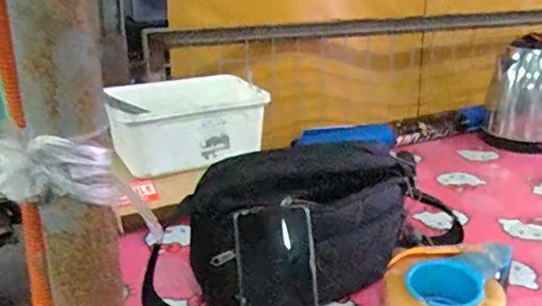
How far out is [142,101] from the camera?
32.99 inches

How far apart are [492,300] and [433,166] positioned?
494 millimetres

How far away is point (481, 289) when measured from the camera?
0.572 m

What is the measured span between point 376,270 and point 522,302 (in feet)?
0.582

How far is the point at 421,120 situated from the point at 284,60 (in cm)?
32.2

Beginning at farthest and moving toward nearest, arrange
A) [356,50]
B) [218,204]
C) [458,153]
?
[356,50] → [458,153] → [218,204]

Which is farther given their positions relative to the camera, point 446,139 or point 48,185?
point 446,139

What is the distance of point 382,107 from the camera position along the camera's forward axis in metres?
1.325

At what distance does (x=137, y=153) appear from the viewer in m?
0.778

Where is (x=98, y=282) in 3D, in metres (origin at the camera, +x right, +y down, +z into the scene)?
(-0.140, 0.105, 0.443)

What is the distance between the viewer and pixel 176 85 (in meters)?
0.896

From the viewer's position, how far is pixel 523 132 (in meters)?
1.116

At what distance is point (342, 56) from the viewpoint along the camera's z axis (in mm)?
1222

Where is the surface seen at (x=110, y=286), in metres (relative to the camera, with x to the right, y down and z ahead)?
(-0.131, 0.108, 0.447)

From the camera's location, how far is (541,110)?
1100mm

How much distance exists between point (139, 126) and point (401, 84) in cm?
75.4

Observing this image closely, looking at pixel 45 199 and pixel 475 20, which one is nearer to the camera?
pixel 45 199

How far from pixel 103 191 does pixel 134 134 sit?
1.125 feet

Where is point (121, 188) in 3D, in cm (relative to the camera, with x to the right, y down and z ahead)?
(-12.2, 2.9, 44.6)

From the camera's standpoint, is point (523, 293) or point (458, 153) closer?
point (523, 293)

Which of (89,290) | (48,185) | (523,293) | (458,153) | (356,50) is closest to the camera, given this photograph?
(48,185)

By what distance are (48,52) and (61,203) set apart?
0.112 m

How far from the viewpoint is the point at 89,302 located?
0.451m
